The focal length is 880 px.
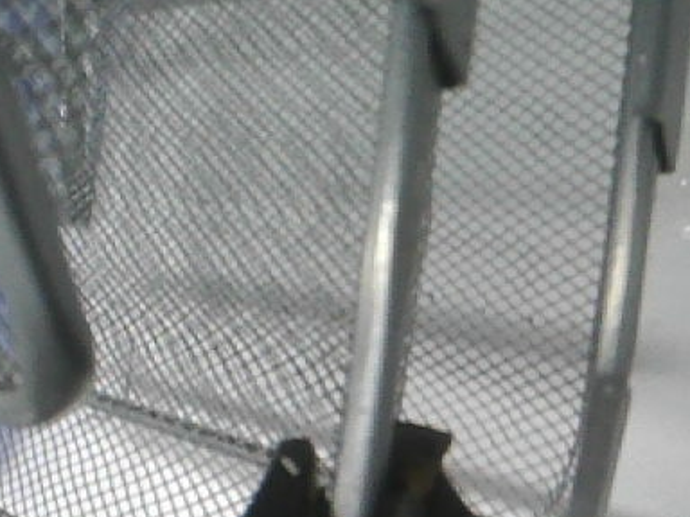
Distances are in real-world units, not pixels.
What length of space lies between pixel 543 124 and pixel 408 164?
0.485ft

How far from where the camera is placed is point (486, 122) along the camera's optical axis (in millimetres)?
241

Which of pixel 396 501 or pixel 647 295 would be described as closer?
pixel 396 501

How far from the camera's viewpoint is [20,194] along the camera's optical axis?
7.0 centimetres

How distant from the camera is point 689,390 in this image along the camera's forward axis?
0.203 meters

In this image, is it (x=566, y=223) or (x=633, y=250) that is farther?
(x=566, y=223)

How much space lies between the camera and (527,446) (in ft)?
0.746

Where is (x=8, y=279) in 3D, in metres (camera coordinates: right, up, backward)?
(-0.029, -0.002, -0.075)

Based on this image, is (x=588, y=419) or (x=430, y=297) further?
(x=430, y=297)

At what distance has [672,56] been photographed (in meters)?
0.140

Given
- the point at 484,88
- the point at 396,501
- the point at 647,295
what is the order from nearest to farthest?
1. the point at 396,501
2. the point at 647,295
3. the point at 484,88

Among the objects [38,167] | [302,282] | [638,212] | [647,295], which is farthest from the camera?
[302,282]

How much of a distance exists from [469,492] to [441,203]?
79 mm

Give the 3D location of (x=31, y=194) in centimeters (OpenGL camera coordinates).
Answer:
(-2.5, 0.5, -7.1)

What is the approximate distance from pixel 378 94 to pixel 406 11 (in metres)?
0.172

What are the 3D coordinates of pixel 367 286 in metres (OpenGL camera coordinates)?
(0.002, -0.003, -0.092)

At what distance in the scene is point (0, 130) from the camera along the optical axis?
0.218 ft

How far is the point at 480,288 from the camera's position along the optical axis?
23.9cm

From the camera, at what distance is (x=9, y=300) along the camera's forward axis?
78 millimetres

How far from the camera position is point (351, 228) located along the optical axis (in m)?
0.269

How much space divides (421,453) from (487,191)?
0.145 meters

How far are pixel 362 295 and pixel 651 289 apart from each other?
13.8cm

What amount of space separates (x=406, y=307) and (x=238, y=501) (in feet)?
0.665
